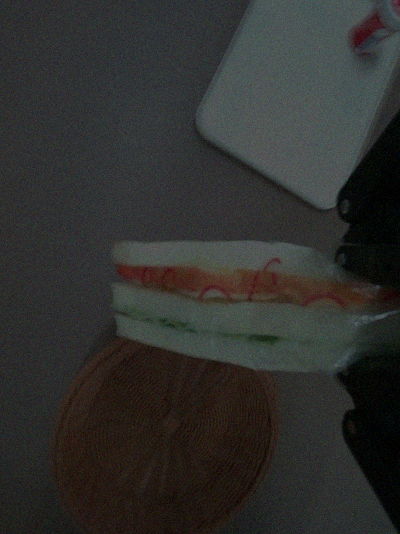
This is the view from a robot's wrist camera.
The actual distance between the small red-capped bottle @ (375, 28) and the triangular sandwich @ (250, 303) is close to 58 cm.
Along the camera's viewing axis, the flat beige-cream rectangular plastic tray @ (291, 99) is 50 cm out.
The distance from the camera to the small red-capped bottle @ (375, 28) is 49 cm.
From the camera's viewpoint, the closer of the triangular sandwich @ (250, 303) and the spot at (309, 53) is the triangular sandwich @ (250, 303).
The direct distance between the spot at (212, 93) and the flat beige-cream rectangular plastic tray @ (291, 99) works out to 13 cm.
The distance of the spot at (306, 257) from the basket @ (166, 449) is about 42 cm.
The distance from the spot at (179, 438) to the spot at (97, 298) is 22 cm.
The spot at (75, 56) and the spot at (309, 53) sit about 35 cm from each other.
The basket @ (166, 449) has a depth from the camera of 44 cm.
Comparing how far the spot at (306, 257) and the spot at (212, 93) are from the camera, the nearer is the spot at (306, 257).
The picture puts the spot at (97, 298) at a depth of 43 cm.
